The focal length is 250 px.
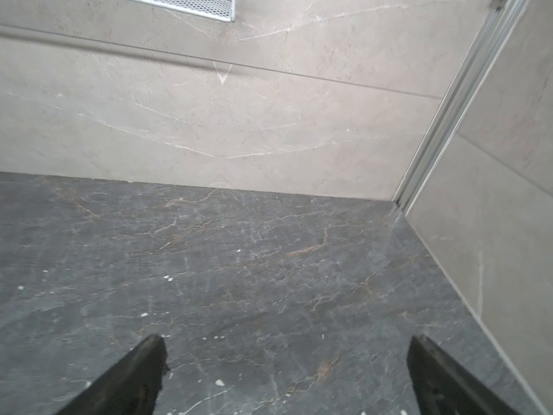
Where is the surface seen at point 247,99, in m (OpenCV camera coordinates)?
(-0.050, -0.176, 0.440)

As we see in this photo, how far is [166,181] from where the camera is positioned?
51.8 cm

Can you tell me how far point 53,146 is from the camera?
458 mm

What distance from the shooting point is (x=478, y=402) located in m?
0.061

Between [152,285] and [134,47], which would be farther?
[134,47]

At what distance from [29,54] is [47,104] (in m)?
0.067

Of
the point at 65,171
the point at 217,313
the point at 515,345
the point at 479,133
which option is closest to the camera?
the point at 217,313

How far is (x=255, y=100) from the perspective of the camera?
1.452 feet

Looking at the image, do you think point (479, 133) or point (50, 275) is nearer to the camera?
point (50, 275)

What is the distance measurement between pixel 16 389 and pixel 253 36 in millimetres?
476

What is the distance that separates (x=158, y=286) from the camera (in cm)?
34.9

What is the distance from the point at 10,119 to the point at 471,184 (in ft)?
2.656

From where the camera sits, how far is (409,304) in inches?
15.06

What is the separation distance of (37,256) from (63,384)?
0.586 ft

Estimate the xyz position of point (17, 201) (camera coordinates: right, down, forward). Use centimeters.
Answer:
(-40.7, -0.9, 42.2)

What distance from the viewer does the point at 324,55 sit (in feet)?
1.345

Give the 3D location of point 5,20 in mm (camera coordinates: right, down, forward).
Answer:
(-364, -236, 356)

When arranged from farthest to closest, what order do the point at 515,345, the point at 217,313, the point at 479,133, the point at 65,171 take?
the point at 65,171 → the point at 479,133 → the point at 515,345 → the point at 217,313

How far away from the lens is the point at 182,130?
0.463m

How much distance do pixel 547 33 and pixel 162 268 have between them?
0.661 meters

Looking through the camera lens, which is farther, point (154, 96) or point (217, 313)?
point (154, 96)

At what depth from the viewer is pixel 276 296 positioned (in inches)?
14.29

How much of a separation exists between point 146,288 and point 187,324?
0.247 feet
